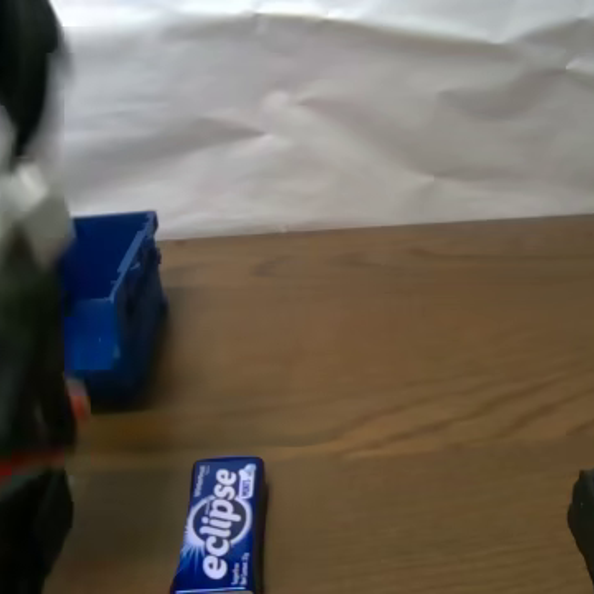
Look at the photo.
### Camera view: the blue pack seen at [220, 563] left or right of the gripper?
left

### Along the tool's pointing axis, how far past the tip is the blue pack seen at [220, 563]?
86 millimeters

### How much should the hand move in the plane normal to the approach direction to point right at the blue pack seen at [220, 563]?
left by 50 millimeters / down by 148 millimeters

